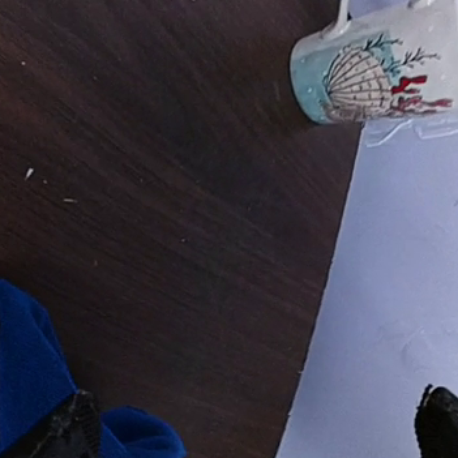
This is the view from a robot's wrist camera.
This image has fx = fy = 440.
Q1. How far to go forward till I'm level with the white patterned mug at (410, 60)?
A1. 8.5 inches

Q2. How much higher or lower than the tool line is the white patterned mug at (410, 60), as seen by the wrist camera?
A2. up 2.0 inches

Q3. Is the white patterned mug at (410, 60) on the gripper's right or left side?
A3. right

